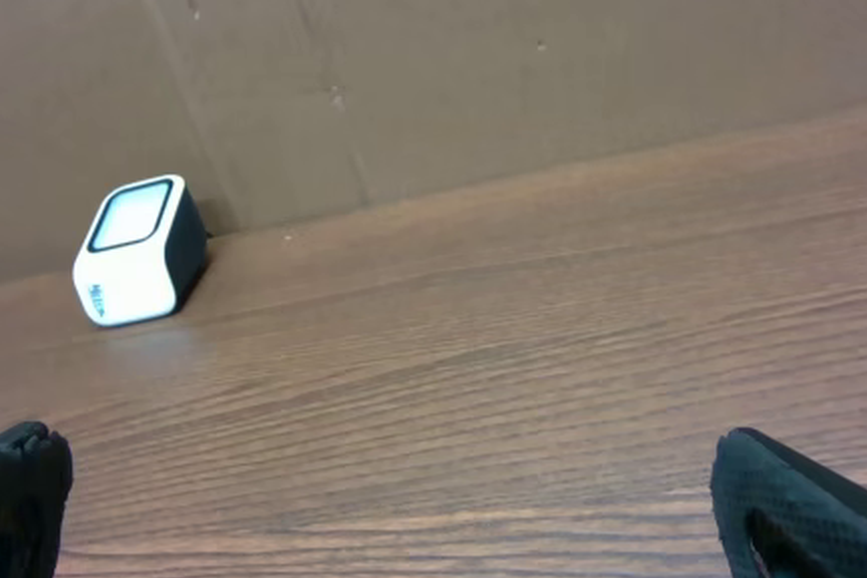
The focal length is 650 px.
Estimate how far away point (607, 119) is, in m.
0.592
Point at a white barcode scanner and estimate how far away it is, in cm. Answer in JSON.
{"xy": [139, 261], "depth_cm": 54.7}
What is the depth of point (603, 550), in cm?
26.8
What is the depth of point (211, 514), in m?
0.347
